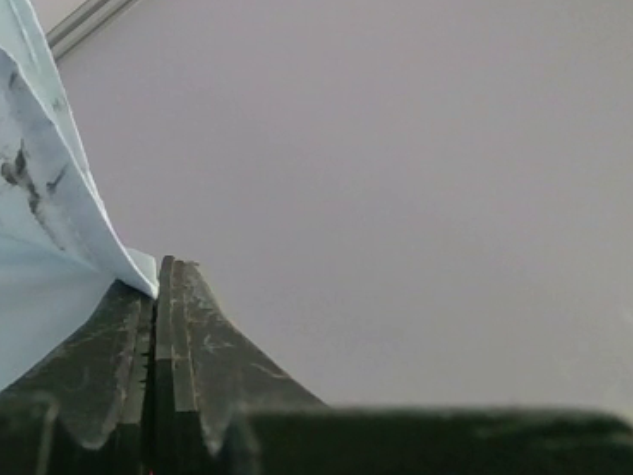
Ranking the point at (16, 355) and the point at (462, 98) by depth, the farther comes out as the point at (462, 98).
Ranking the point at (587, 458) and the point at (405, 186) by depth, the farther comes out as the point at (405, 186).
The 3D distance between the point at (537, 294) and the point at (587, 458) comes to 32in.
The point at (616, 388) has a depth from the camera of 31in.
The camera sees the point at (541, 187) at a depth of 32in.
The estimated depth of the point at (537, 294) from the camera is 32in.
